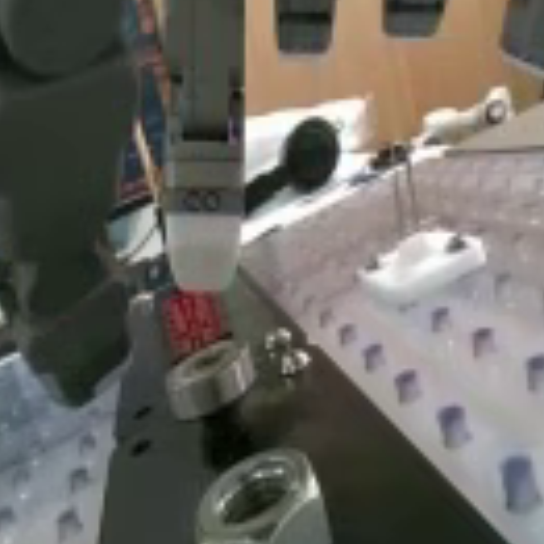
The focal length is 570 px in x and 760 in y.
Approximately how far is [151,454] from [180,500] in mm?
30

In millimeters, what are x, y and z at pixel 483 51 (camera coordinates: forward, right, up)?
(2856, 1090, 854)

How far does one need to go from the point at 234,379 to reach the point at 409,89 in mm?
2775

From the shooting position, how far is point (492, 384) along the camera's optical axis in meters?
0.139

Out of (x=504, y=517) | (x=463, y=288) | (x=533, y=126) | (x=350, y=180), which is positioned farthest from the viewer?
(x=350, y=180)

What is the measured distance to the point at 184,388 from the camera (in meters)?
0.144

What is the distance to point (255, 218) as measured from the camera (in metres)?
1.033

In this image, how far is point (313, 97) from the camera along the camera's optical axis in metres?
2.624

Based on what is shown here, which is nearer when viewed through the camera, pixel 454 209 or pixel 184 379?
pixel 184 379

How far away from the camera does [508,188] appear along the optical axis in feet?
0.920

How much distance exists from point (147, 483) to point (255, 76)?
2514mm

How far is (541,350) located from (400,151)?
2.781ft

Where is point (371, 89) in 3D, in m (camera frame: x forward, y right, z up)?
(2.693, 0.478, 0.662)

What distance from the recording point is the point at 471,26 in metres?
2.824

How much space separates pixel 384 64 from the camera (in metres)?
2.704

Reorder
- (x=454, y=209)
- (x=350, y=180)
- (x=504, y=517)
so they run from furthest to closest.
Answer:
(x=350, y=180), (x=454, y=209), (x=504, y=517)

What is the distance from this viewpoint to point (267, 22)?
2.556 meters

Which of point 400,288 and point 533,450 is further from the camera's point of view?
point 400,288

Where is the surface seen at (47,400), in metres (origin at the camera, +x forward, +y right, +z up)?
(0.284, -0.110, -0.047)

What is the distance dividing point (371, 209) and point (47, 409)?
0.697 ft

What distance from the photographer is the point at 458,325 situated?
173 millimetres
